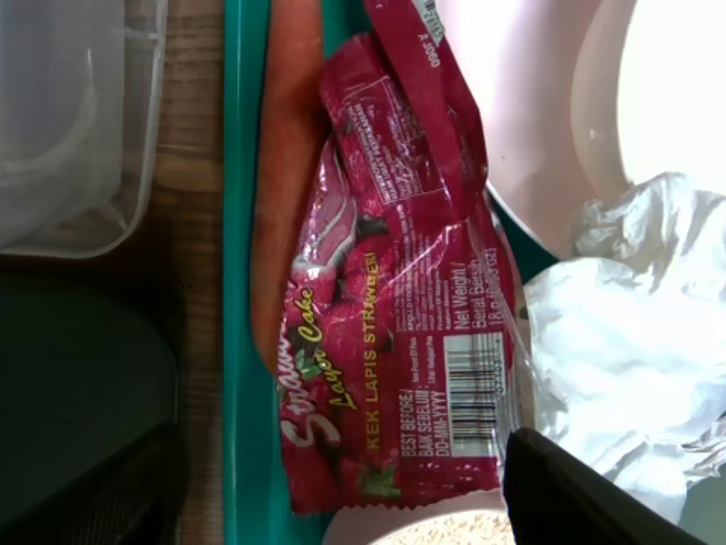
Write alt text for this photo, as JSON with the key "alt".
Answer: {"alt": "A robot gripper over a teal tray holding a red strawberry layer cake wrapper, a long orange carrot-like item and crumpled white material."}
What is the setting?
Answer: Assorted items sit in a teal tray on a brown wood-look surface, with other containers beside it.
If I'm looking through this camera, how far away is the spot seen at (0, 409) in centimeters?
Answer: 17.4 cm.
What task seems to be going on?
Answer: Picking up or sorting items in a tray
